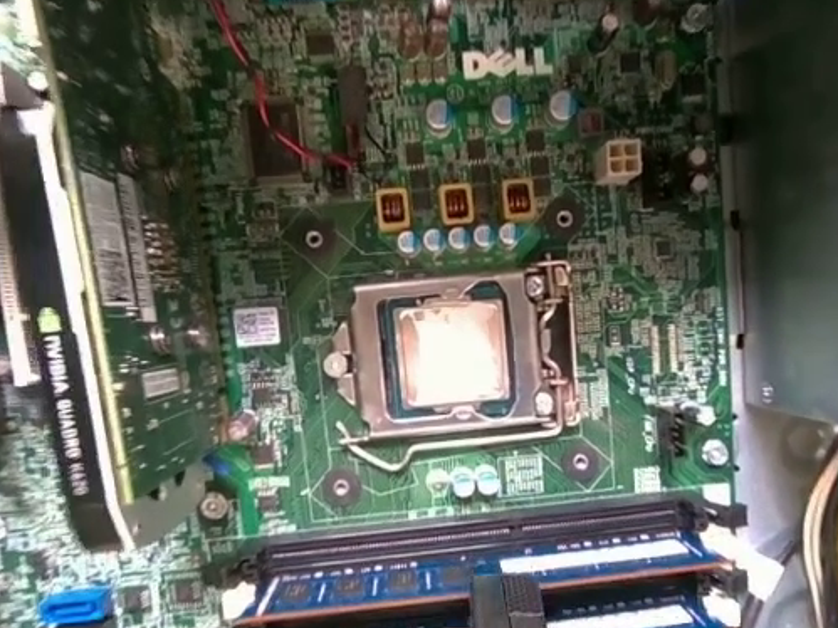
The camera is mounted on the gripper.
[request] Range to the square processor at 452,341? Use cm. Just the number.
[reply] 19.8
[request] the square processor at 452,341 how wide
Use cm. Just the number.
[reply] 3.2
